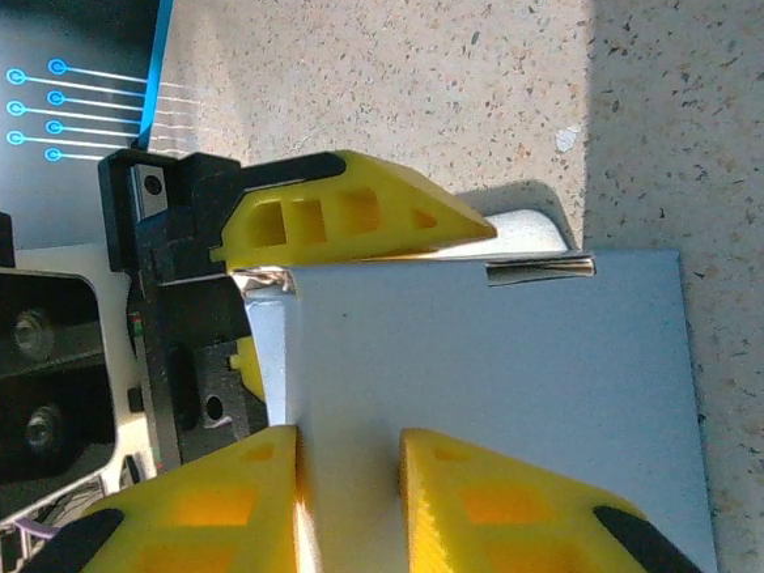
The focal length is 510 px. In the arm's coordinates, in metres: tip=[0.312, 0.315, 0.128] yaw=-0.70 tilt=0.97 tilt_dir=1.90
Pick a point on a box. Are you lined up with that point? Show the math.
Box: at (489, 365)
Going straight down, the gripper lands at: (354, 454)
Offset right in the picture ≈ 0.005 m
Offset up in the picture ≈ 0.012 m
Picture right, in the arm's axes = (cos(yaw), sin(yaw)) = (cos(-0.70), sin(-0.70)) = (0.765, -0.644)
Picture up, in the arm's axes = (-sin(yaw), cos(yaw)) = (0.644, 0.765)
Move = offset right × picture right + offset up × picture up = 0.005 × (0.765, -0.644) + 0.012 × (0.644, 0.765) = (0.012, 0.006) m
Target = tip + move = (0.312, 0.315) + (0.012, 0.006) = (0.324, 0.321) m
Distance to move = √(0.012² + 0.006²) = 0.013 m
Lined up (within 0.02 m)? 0.013 < 0.02, so yes
